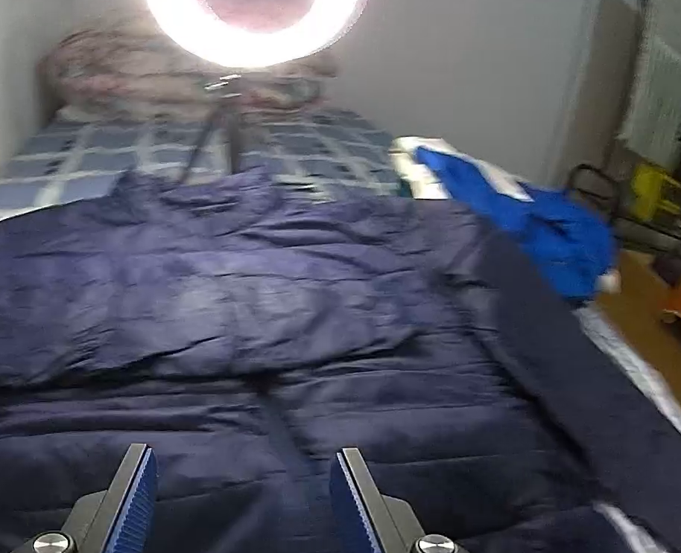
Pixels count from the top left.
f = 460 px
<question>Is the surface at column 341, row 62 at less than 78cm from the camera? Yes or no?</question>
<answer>no</answer>
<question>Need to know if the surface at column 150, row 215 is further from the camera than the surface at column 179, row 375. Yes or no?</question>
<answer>yes</answer>
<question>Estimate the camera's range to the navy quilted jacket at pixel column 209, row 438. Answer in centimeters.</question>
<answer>It's 29.4cm away.</answer>
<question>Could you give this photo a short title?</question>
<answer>Dark padded jacket laid out flat</answer>
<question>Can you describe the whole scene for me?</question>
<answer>A dark blue padded jacket is spread out in front of a gripper with two blue-lined jaws. Behind it, a glowing ring light on a stand is in front of a bed with a checked cover and a pile of patterned bedding. Some bright blue and white cloth lies off to the right, near a few yellow and orange items.</answer>
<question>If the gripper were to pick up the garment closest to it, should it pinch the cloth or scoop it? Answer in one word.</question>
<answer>Pinch</answer>
